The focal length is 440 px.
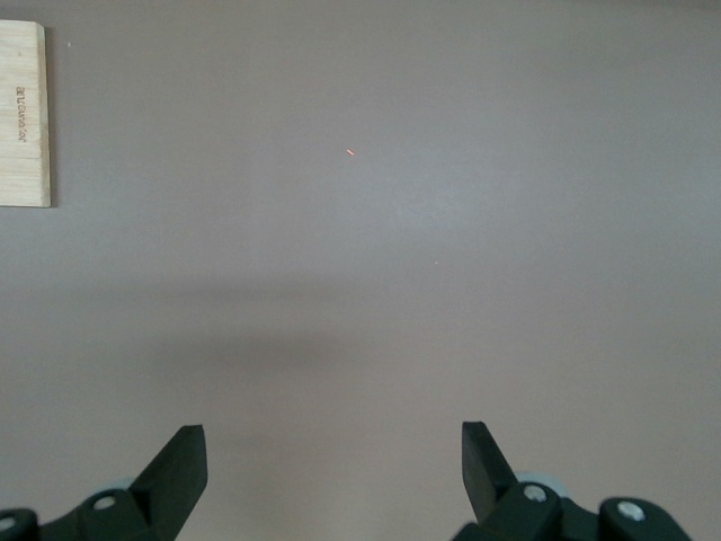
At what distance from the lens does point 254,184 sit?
0.598 metres

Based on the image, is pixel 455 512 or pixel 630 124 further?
pixel 455 512

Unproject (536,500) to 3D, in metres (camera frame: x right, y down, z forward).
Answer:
(0.040, 0.053, 0.101)

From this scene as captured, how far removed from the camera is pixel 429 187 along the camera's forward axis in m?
0.603

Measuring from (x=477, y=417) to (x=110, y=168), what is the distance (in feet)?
2.037

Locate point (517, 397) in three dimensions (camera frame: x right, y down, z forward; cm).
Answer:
(22.3, 18.0, 62.7)

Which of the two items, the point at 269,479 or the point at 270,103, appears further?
the point at 269,479

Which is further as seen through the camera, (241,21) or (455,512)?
(455,512)

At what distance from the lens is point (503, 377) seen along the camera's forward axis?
0.624 meters

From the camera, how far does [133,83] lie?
23.03 inches

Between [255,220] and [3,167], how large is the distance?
0.335 metres

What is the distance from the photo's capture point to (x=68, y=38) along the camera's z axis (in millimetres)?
579

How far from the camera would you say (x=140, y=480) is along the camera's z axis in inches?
4.56

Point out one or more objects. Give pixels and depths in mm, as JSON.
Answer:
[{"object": "wooden cutting board", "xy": [24, 112], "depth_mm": 567}]

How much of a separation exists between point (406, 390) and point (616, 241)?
365 millimetres

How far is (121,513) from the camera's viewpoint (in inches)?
3.94

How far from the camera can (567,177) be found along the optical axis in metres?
0.604

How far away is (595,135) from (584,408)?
1.275 ft
